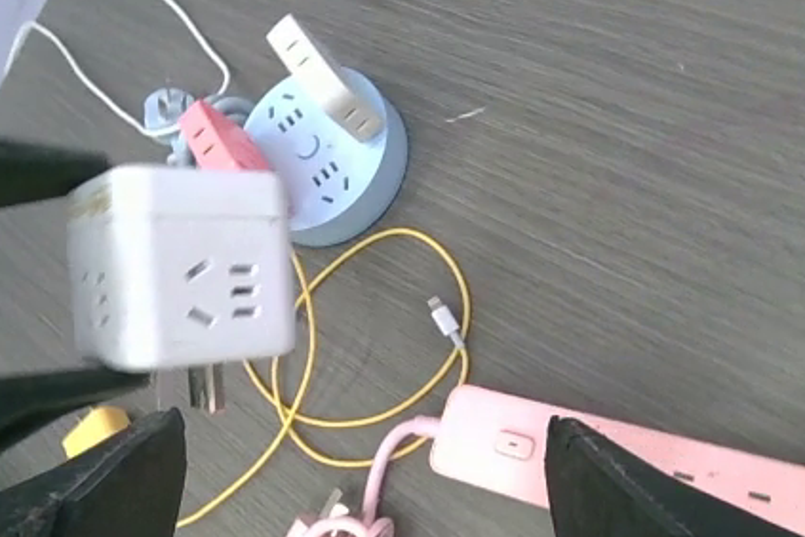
the pink power strip side relative to gripper (left/right) - Right
gap fingertips the round blue socket hub - 29.5 cm
required lateral move for the white cube plug adapter - Left
